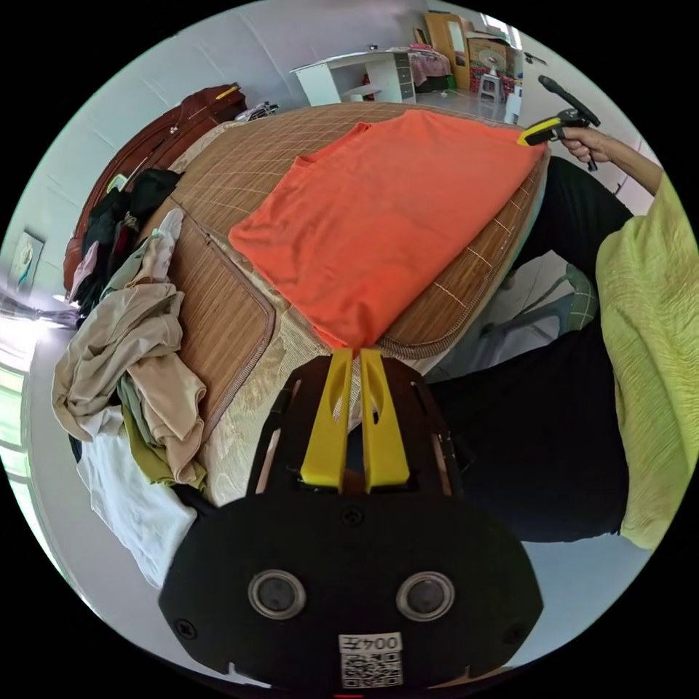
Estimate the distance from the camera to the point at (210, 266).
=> ~0.411 meters
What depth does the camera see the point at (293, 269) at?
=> ~0.305 meters
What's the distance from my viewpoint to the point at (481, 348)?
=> ~0.840 meters
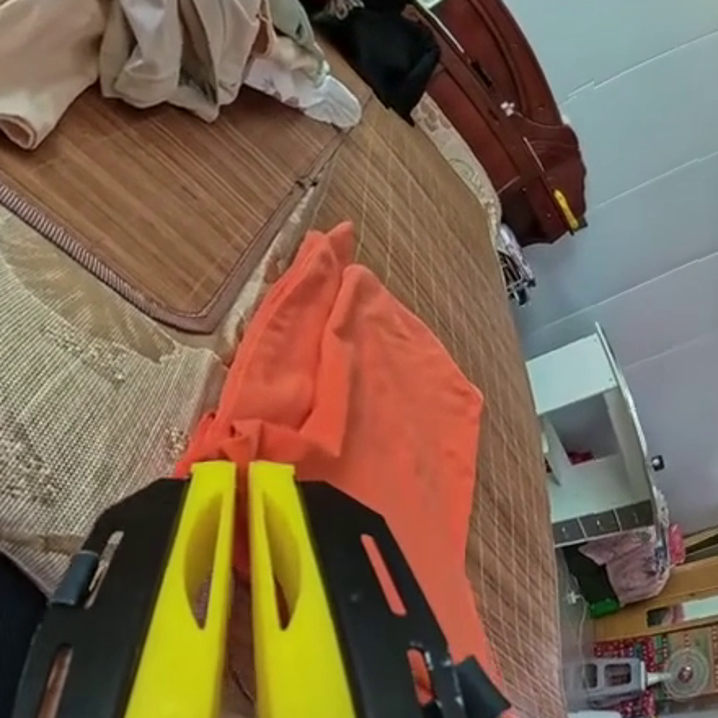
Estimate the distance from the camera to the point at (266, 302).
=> ~0.415 meters
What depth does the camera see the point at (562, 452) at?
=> ~3.302 meters
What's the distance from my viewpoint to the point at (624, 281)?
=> ~3.020 meters
